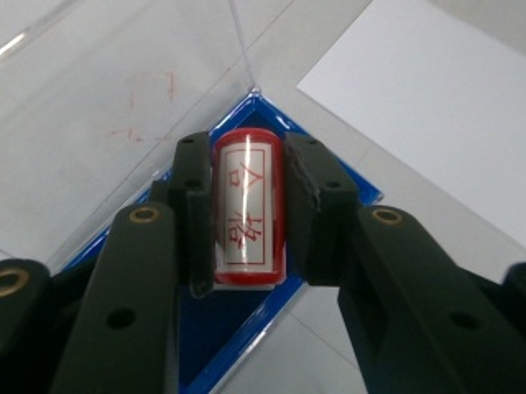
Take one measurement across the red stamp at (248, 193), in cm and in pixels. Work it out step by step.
Physical size ≈ 4.6 cm
Opposite edges: (248, 128), (250, 284)
Size in pixels = √((250 − 248)² + (284 − 128)²) = 156 px
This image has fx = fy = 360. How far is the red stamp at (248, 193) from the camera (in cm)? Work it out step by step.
Depth = focal length × physical size ÷ size in pixels = 360 × 4.6 ÷ 156 = 10.6 cm
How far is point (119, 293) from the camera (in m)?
0.059
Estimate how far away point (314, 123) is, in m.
0.199
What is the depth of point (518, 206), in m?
0.185
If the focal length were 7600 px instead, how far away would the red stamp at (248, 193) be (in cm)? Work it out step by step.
Depth = focal length × physical size ÷ size in pixels = 7600 × 4.6 ÷ 156 = 224.1 cm
